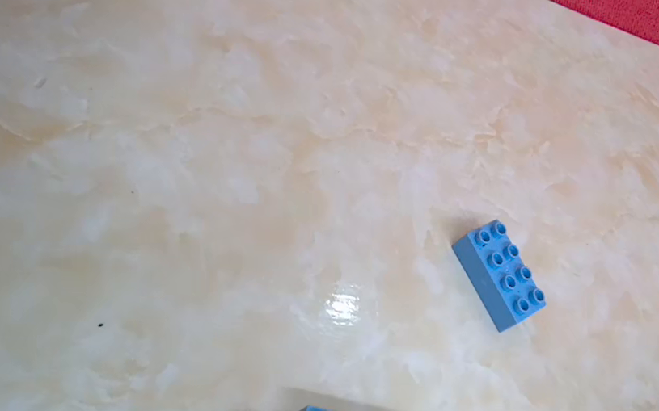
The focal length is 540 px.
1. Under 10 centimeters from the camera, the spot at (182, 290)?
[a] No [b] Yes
a
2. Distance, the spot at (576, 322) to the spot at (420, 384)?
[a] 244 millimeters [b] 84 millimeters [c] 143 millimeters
c
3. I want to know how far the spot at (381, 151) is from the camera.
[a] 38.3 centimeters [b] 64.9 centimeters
a
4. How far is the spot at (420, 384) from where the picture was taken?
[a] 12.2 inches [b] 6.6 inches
a
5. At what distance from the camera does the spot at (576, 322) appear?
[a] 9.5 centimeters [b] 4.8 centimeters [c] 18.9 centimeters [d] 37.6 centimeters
d
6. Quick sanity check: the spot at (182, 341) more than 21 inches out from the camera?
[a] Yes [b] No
b
